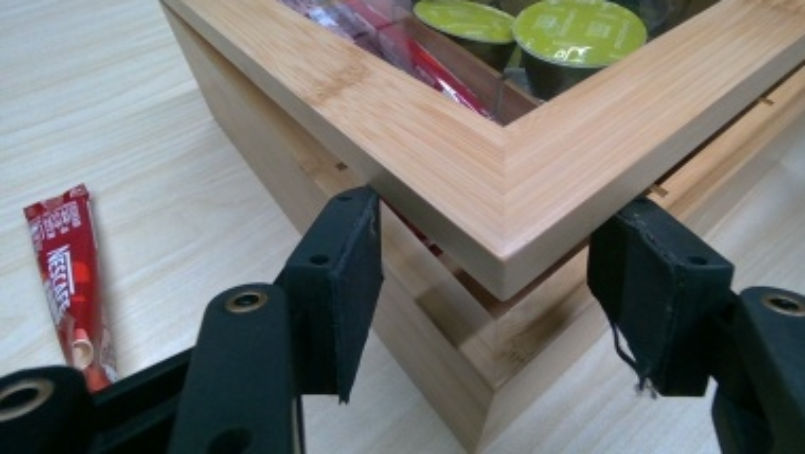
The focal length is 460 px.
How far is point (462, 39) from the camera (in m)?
0.190
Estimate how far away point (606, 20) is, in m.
0.188
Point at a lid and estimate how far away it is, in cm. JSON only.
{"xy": [579, 32], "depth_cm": 18.3}
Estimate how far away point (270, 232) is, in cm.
21.7
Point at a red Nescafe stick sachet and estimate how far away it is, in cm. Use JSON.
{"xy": [60, 225], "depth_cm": 20.7}
